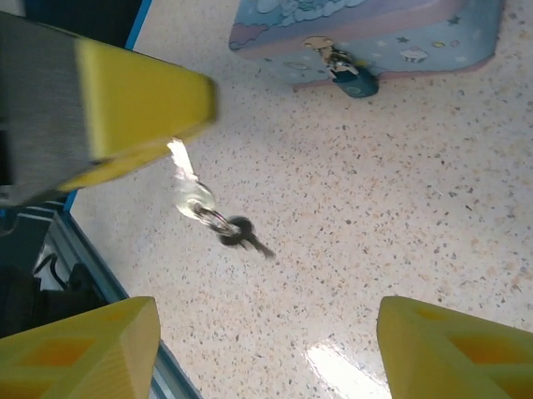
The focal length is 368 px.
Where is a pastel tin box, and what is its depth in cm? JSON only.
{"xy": [373, 6], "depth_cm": 19.8}
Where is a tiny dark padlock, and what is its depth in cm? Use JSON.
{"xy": [355, 79], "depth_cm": 25.7}
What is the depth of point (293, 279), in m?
0.28
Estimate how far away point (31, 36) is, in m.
0.10
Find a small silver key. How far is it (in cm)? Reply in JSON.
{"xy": [179, 164], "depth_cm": 12.7}
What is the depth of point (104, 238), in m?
0.54
